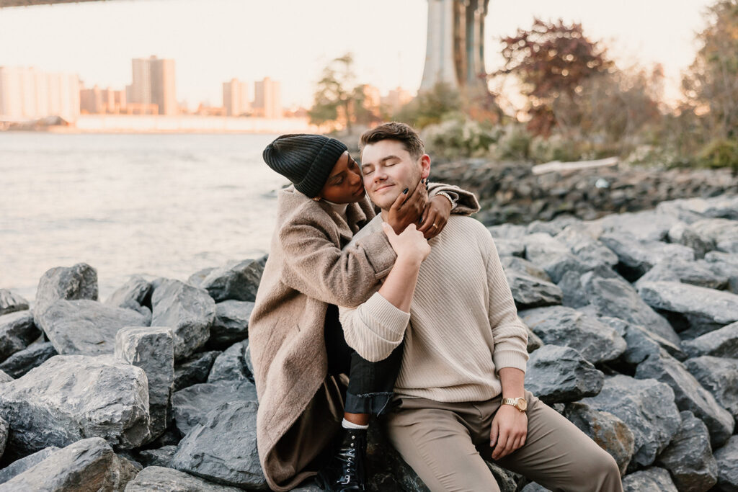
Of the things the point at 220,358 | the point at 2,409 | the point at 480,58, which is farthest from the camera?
the point at 480,58

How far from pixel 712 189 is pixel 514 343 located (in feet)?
29.7

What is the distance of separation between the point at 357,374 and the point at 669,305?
241 centimetres

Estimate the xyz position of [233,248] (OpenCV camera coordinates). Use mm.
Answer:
(-1963, 31, 9211)

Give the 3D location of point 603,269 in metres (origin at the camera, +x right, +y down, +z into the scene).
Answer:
(1.48, 0.15, 4.02)

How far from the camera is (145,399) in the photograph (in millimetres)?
1945

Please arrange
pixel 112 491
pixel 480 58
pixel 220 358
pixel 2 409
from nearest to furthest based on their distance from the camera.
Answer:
pixel 112 491
pixel 2 409
pixel 220 358
pixel 480 58

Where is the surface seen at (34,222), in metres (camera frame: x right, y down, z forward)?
(-6.03, -0.42, 11.48)

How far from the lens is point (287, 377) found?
1.91 m

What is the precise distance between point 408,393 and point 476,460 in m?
0.27

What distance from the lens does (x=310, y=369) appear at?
193cm

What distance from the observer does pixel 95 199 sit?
15.4m

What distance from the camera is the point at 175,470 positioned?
190 centimetres

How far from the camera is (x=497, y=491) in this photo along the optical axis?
1676 millimetres

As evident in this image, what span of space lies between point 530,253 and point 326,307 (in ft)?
9.58

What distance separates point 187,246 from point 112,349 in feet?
22.5

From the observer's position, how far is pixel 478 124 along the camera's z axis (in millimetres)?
17938

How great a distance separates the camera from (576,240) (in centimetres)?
489

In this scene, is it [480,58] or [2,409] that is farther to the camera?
[480,58]

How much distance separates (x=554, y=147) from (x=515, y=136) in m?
1.33

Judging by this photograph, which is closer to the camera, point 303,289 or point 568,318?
point 303,289

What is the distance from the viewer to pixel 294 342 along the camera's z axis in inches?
75.7
